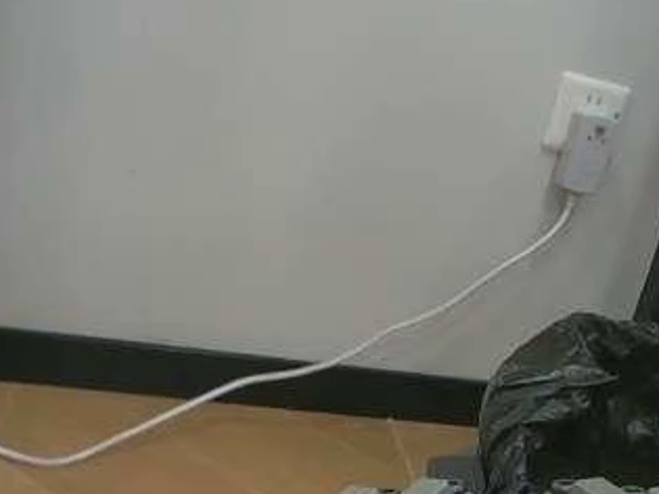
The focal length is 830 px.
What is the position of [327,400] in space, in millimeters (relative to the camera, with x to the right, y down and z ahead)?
(0, 176, 946)

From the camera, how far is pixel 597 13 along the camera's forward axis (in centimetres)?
84.1

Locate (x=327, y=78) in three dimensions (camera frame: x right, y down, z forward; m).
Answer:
(0.001, -0.167, 0.835)

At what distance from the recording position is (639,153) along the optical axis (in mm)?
898

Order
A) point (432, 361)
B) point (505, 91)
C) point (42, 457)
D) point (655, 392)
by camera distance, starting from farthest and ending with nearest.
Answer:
point (432, 361) → point (505, 91) → point (42, 457) → point (655, 392)

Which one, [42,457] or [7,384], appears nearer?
[42,457]

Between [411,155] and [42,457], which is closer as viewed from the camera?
[42,457]

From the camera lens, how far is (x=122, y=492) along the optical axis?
75.5cm

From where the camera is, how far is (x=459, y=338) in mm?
949

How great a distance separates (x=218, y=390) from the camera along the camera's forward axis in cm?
88.4

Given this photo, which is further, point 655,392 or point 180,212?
point 180,212

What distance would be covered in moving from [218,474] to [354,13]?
1.525 feet

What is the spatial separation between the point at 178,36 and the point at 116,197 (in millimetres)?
170

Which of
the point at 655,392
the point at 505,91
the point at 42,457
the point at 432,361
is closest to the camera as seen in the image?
the point at 655,392

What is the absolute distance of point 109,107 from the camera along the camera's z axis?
823 millimetres

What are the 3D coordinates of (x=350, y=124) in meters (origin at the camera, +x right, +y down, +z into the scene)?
(0.024, -0.125, 0.853)

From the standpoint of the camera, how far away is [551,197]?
0.904 metres

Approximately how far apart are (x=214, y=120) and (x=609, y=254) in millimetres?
469

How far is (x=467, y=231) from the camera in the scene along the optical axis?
35.67 inches

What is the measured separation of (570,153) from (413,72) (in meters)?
0.189

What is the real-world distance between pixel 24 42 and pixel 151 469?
1.332 feet

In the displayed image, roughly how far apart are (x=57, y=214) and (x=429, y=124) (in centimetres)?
38.0

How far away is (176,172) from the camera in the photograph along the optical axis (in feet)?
2.790
